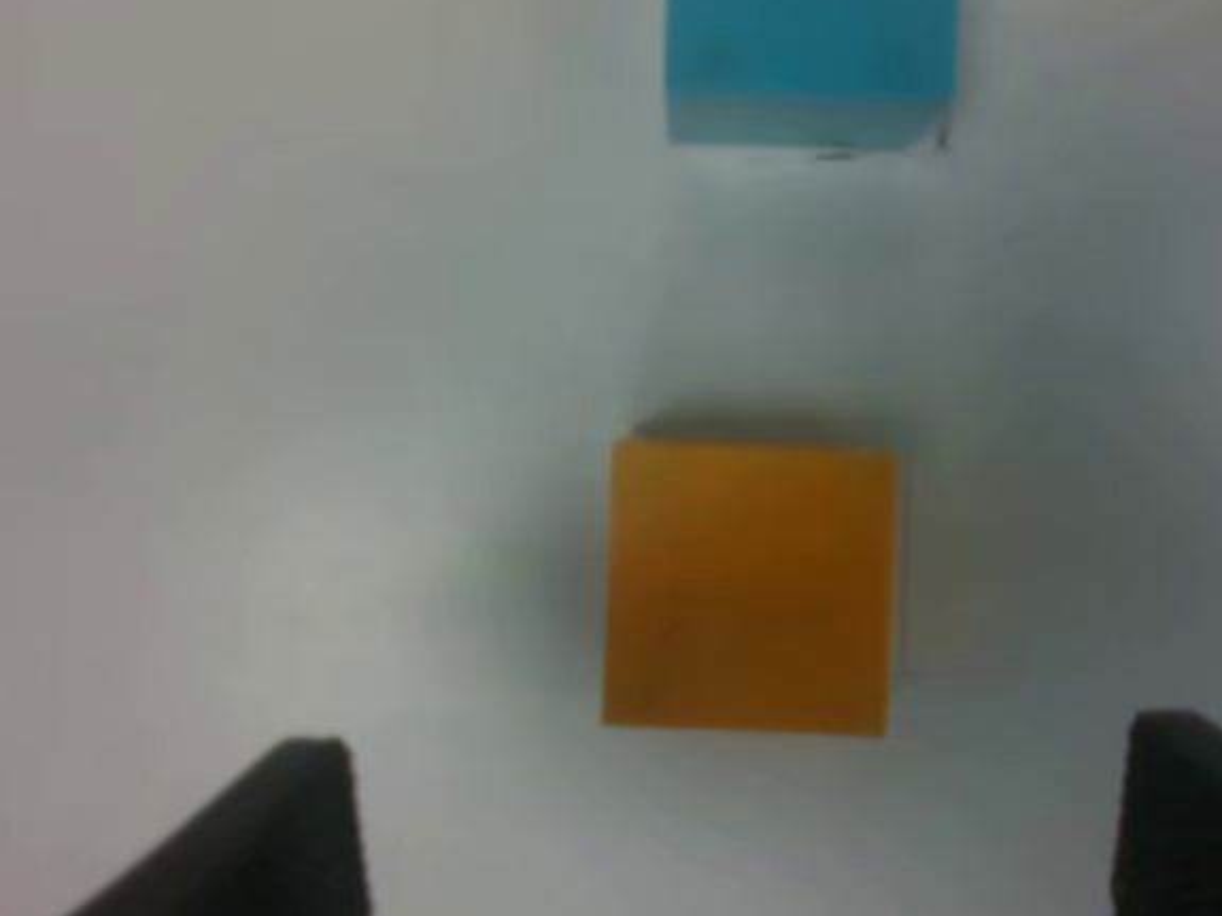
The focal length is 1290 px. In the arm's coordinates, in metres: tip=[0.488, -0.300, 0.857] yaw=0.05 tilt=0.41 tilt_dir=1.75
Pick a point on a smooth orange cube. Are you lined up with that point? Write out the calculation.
Smooth orange cube: at (753, 553)
Spot straight below the gripper: (712, 677)
Offset right in the image ≈ 0.005 m
Offset up in the image ≈ 0.018 m
Image right, in the arm's axes = (cos(yaw), sin(yaw)) = (cos(0.05), sin(0.05)) = (0.999, 0.050)
Image up, in the arm's axes = (-sin(yaw), cos(yaw)) = (-0.050, 0.999)
Move = offset right × image right + offset up × image up = 0.005 × (0.999, 0.050) + 0.018 × (-0.050, 0.999) = (0.004, 0.018) m
Target = tip + move = (0.488, -0.300) + (0.004, 0.018) = (0.492, -0.282) m
Distance to move = √(0.004² + 0.018²) = 0.018 m
Lined up (within 0.02 m)? 0.018 < 0.02, so yes
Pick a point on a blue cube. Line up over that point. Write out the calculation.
Blue cube: at (823, 49)
Spot straight below the gripper: (712, 677)
Offset right in the image ≈ 0.014 m
Offset up in the image ≈ 0.088 m
Image right, in the arm's axes = (cos(yaw), sin(yaw)) = (cos(0.05), sin(0.05)) = (0.999, 0.050)
Image up, in the arm's axes = (-sin(yaw), cos(yaw)) = (-0.050, 0.999)
Move = offset right × image right + offset up × image up = 0.014 × (0.999, 0.050) + 0.088 × (-0.050, 0.999) = (0.010, 0.089) m
Target = tip + move = (0.488, -0.300) + (0.010, 0.089) = (0.498, -0.211) m
Distance to move = √(0.010² + 0.089²) = 0.090 m
Lined up to begin with (within 0.02 m)? 0.090 ≥ 0.02, so no
